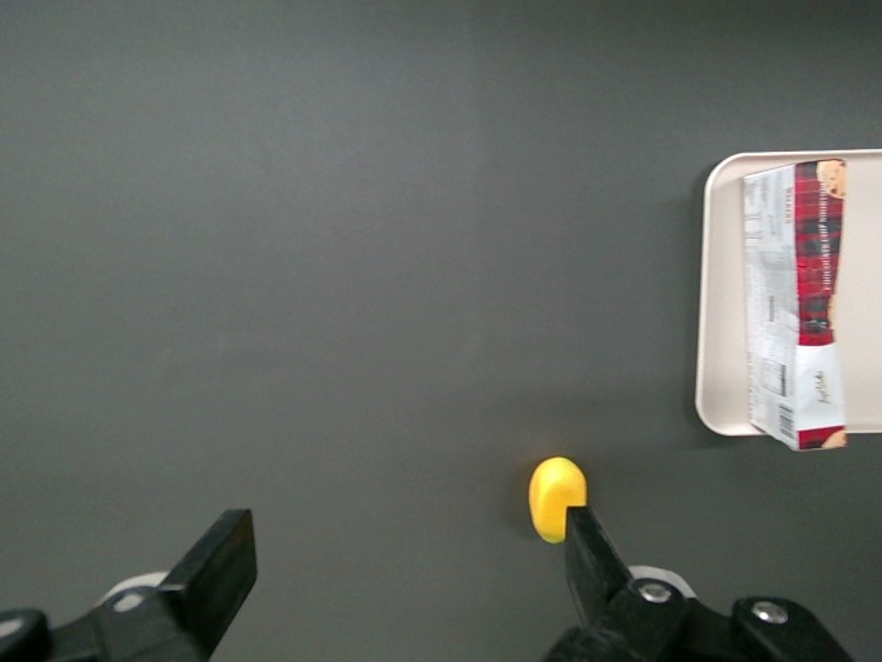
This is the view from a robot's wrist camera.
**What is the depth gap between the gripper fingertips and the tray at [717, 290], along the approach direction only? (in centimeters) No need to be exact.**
I'd say 35 centimeters.

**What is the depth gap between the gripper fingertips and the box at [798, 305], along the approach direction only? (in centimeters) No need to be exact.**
I'd say 27 centimeters.

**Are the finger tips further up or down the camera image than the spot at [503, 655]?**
The finger tips are further up in the camera image.

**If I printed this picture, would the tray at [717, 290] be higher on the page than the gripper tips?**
Yes.

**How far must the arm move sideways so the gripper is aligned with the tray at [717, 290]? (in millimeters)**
Roughly 272 millimeters to the right for the tray at [717, 290].

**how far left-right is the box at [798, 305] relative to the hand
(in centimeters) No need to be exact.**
About 30 centimeters to the right.

